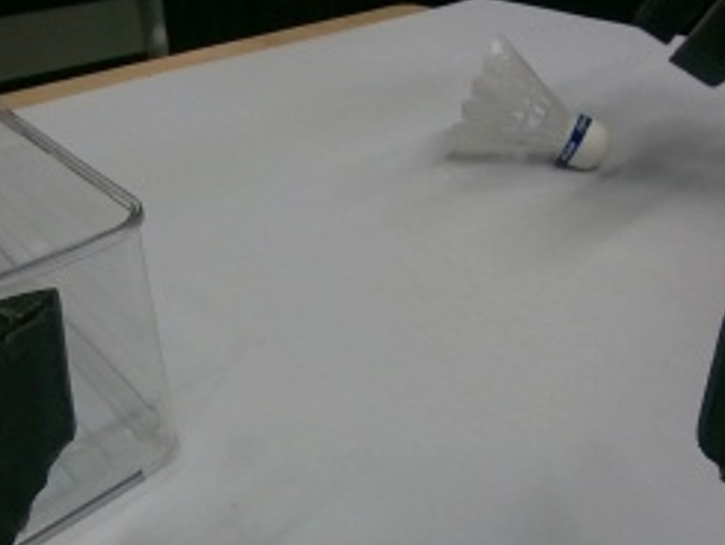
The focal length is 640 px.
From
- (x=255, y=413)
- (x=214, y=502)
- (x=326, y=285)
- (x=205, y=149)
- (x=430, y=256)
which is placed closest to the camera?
(x=214, y=502)

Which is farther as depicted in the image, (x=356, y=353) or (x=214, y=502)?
(x=356, y=353)

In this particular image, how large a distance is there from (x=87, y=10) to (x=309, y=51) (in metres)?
1.512

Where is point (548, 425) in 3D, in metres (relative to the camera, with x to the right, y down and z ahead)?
(0.057, 0.047, 0.200)

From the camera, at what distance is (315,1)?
1.715 metres

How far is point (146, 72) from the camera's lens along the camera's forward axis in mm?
502

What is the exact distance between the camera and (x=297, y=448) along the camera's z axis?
18.7cm

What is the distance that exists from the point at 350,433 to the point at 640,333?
0.118 metres

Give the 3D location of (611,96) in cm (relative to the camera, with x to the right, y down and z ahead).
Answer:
(16.8, -11.9, 44.9)

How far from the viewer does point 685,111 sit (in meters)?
0.429

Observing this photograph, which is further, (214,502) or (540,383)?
(540,383)

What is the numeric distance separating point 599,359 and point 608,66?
348mm

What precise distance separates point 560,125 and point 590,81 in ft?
0.502

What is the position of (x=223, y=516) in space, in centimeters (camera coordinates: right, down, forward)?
(-3.7, 6.5, 16.7)

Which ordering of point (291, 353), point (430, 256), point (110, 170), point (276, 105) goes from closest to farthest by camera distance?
point (291, 353)
point (430, 256)
point (110, 170)
point (276, 105)

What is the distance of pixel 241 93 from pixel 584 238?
0.255 meters

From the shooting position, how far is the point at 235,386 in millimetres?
206

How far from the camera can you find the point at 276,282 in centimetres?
25.5

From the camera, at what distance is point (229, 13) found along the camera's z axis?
5.706ft

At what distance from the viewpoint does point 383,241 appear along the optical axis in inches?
11.19

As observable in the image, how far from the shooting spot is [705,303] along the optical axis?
256 millimetres

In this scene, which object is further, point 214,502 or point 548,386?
point 548,386

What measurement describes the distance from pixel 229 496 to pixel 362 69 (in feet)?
1.231
